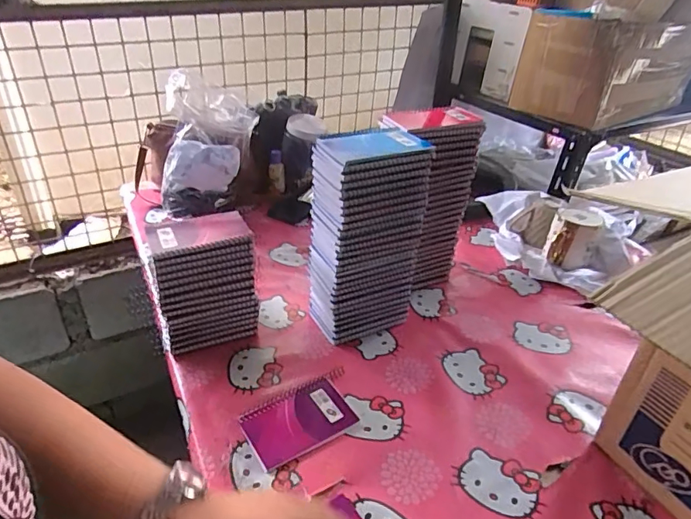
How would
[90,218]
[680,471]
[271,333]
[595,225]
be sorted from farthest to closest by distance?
[90,218]
[595,225]
[271,333]
[680,471]

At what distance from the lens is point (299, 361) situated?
67.0 cm

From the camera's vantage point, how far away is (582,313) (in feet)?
2.612

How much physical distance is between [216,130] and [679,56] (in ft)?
3.463

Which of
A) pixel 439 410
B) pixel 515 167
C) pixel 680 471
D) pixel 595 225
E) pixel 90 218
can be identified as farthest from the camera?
pixel 515 167

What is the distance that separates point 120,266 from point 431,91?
0.959 metres

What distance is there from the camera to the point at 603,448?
577 millimetres

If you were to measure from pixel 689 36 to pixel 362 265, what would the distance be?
1001mm

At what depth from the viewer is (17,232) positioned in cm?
105.0

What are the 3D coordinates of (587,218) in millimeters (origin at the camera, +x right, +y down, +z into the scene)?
(423, -71, 873)

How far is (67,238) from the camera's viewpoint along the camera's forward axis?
1.112 meters

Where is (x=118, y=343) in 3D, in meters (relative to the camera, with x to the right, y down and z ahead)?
(-0.609, 0.225, 1.227)

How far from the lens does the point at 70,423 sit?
0.344m

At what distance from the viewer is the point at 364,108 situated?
135.1 centimetres

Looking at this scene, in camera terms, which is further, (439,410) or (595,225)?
(595,225)

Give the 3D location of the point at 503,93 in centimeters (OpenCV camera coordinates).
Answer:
(40.3, -42.8, 126.3)

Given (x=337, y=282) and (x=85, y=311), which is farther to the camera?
(x=85, y=311)

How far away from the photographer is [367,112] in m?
1.363

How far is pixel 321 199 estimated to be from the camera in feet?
2.075

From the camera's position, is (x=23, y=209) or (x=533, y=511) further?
(x=23, y=209)

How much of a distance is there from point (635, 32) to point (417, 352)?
31.74 inches

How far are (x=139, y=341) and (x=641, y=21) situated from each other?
138.0 cm
